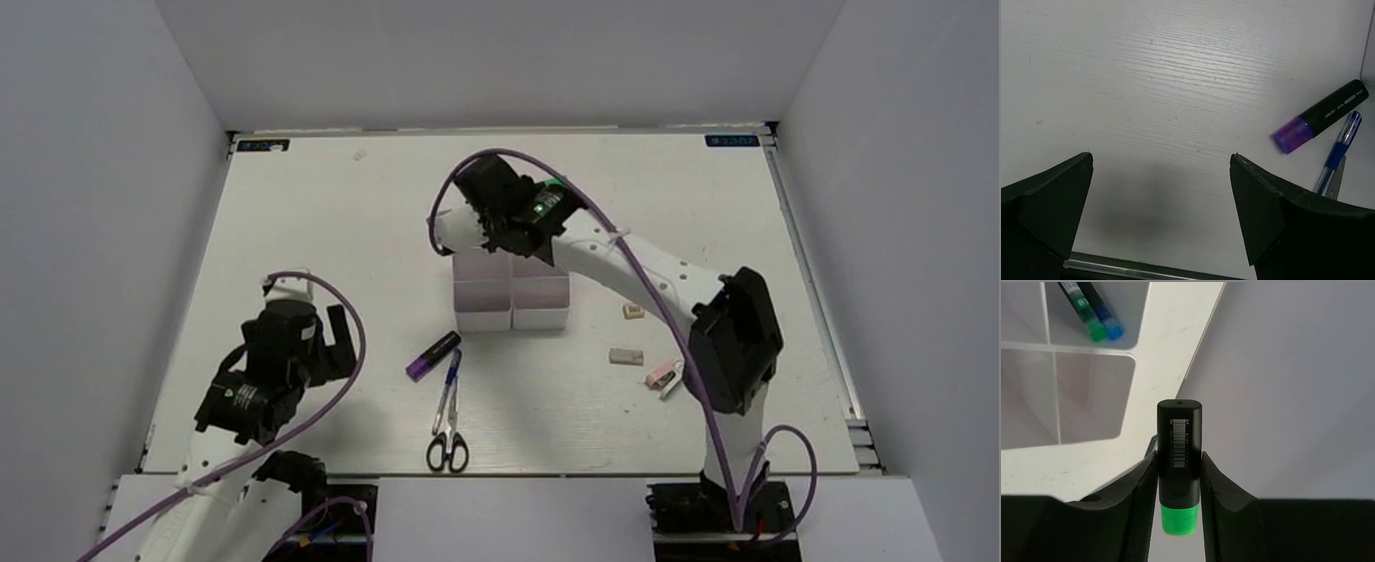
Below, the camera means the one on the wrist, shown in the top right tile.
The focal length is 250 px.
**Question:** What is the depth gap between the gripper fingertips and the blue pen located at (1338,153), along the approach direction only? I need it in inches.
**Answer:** 2.5 in

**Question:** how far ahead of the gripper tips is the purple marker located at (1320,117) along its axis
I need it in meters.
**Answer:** 0.086 m

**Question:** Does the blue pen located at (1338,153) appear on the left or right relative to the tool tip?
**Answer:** right

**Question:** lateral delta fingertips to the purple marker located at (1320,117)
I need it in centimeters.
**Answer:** right 15.6 cm

